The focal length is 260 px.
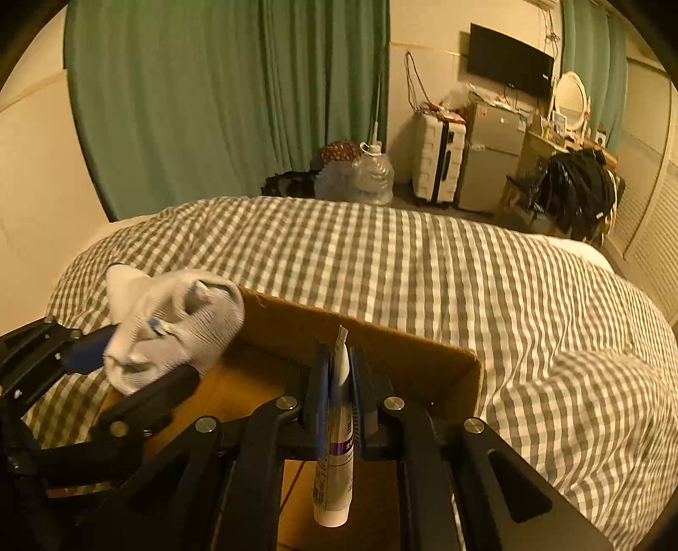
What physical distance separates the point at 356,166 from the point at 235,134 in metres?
0.768

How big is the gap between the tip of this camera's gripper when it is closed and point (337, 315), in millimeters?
28

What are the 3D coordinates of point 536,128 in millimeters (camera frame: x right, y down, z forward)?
(1475, -1148, 1263)

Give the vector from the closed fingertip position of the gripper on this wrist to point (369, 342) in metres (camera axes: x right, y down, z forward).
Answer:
(0.018, 0.000, 0.026)

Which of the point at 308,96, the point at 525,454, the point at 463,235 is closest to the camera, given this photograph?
the point at 525,454

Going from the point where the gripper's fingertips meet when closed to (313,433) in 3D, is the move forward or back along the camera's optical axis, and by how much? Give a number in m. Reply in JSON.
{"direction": "back", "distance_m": 0.061}

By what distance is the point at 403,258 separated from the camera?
30.9 cm

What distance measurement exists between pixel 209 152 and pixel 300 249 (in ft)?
3.884

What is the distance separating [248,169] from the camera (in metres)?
1.574

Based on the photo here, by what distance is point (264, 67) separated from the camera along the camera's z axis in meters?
1.401

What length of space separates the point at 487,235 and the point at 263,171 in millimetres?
1891

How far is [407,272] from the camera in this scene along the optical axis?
296 mm

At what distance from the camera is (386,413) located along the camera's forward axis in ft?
0.246

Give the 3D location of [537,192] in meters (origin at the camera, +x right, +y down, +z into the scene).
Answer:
(0.887, -0.403, 0.862)

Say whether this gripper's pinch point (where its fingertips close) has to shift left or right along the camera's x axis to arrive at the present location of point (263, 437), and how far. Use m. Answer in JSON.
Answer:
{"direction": "left", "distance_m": 0.022}

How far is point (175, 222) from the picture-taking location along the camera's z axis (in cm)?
32.4

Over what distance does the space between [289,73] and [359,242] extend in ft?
6.487

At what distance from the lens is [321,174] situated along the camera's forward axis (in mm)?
1685

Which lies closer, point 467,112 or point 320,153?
point 467,112

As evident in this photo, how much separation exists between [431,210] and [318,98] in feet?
4.019

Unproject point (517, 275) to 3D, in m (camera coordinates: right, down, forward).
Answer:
(0.223, -0.009, 0.272)

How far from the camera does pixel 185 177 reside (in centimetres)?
97.8

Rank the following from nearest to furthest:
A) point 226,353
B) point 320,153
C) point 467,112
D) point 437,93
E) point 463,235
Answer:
1. point 226,353
2. point 463,235
3. point 467,112
4. point 437,93
5. point 320,153

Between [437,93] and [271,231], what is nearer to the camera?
[271,231]

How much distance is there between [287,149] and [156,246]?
6.497ft

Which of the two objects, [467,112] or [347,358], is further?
[467,112]

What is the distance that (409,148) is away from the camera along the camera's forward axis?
1797 mm
